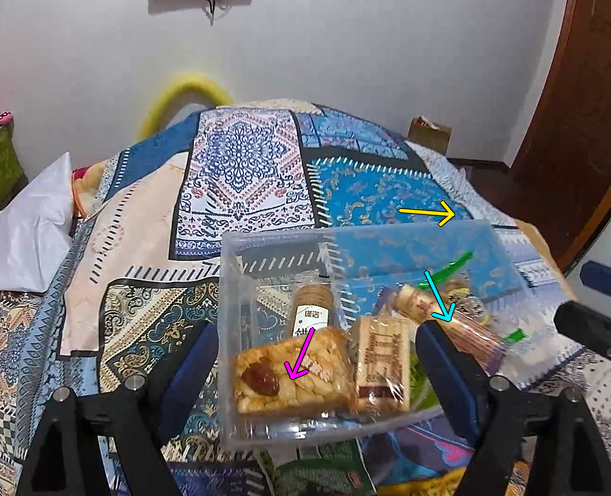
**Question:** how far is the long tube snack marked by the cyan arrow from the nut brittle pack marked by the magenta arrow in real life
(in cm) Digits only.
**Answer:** 12.7

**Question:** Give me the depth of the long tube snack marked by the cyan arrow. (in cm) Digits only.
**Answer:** 19.9

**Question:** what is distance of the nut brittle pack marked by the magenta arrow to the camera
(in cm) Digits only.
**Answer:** 15.9

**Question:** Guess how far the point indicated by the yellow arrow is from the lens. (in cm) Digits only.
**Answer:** 35.3

